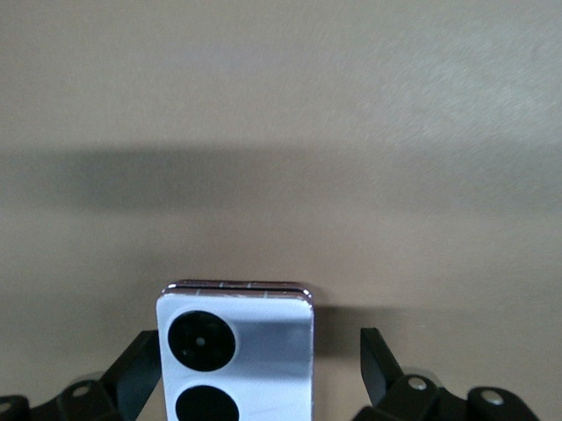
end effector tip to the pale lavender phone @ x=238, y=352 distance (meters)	0.016
